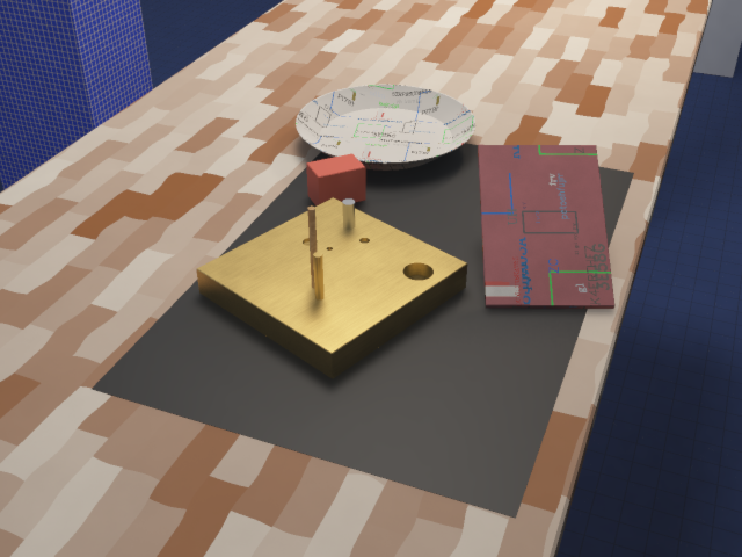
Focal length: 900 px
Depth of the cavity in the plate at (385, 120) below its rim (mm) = 17
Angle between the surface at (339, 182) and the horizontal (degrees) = 90
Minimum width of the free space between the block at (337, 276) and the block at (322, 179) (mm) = 19
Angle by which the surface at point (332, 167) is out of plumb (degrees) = 89
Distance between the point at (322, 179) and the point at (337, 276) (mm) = 136
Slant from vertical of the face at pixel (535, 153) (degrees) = 61
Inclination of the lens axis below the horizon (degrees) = 35
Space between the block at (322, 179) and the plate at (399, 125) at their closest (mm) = 7
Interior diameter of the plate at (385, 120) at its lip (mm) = 175
